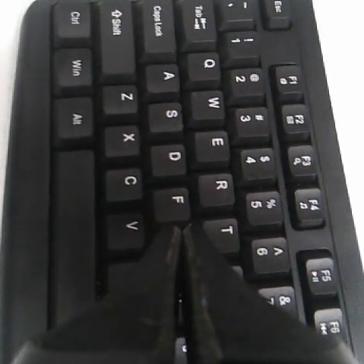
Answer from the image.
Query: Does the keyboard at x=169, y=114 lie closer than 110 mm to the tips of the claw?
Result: yes
